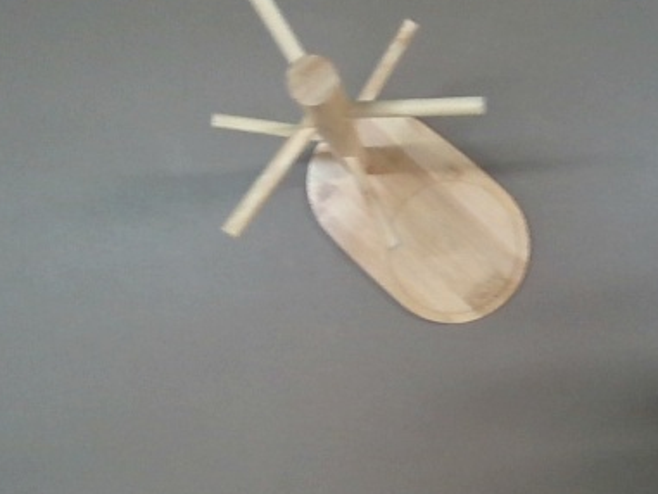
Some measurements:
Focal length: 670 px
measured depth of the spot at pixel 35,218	65.1 cm
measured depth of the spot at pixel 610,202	59.5 cm
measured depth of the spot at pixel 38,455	65.1 cm
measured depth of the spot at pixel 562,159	60.0 cm
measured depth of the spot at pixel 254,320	63.0 cm
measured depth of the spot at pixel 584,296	59.6 cm
